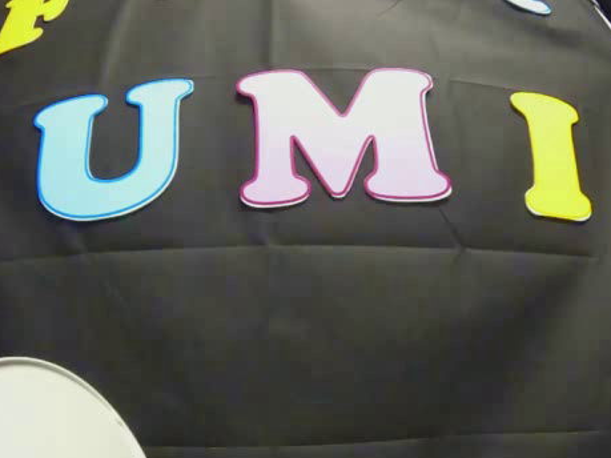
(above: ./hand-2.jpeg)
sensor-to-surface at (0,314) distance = 69.8 cm
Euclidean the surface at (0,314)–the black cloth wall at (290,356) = 58.4 cm
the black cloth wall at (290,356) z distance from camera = 69.4 cm
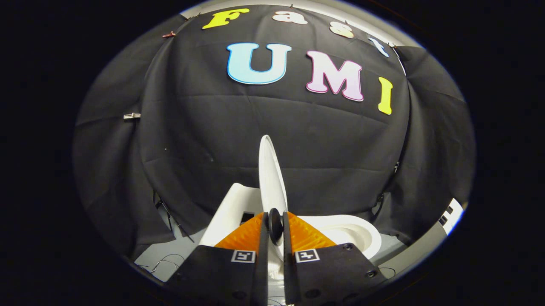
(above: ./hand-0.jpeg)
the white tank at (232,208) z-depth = 36.6 cm
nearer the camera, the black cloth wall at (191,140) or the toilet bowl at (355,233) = The toilet bowl
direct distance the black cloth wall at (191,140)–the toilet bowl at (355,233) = 98.8 cm
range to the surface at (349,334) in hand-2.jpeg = 70.4 cm
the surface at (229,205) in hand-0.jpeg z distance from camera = 37.1 cm
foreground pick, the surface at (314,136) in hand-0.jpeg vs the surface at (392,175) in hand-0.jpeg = The surface at (314,136) in hand-0.jpeg
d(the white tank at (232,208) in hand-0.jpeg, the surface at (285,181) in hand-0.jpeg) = 44.9 cm
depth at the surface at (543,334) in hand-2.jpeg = 70.7 cm
